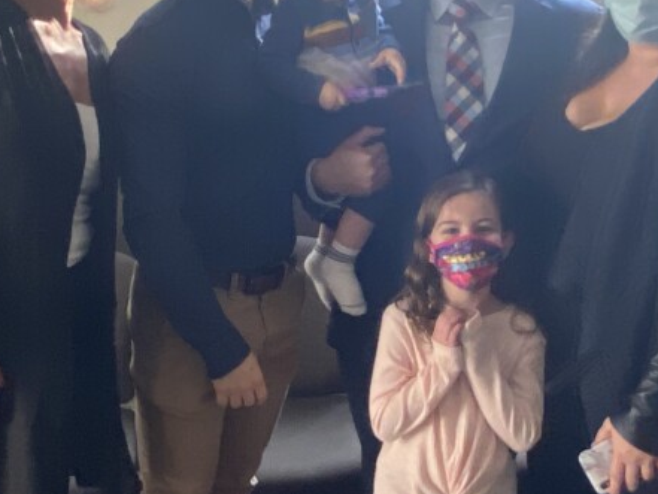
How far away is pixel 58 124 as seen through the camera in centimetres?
163

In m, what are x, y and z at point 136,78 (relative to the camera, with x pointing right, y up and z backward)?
(-0.30, 0.27, -1.68)

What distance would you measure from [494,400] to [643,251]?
355 mm

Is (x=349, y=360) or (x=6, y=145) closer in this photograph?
(x=6, y=145)

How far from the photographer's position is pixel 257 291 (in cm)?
186

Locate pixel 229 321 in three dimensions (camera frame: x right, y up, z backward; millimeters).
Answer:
(-169, -127, -1774)

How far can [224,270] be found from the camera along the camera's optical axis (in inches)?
71.4

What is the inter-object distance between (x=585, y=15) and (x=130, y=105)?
2.67 feet

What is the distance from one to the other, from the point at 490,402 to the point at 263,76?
0.66 meters

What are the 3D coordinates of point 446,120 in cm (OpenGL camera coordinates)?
(20, 21, -178)

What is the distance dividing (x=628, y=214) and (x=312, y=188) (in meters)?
0.55

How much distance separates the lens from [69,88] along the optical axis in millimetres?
1687

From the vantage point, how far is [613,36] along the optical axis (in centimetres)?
173

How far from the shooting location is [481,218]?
66.8 inches

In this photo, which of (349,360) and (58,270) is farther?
(349,360)

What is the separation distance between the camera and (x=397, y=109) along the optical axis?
178 cm

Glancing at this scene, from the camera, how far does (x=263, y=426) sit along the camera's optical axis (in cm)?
199

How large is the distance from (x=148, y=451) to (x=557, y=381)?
0.74m

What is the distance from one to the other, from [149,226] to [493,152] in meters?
0.59

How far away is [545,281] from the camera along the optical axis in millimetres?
1795
